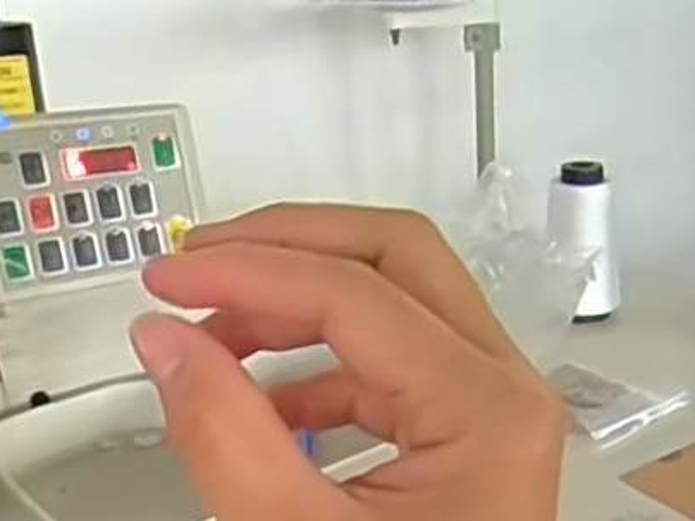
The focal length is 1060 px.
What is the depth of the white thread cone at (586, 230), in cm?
74.3
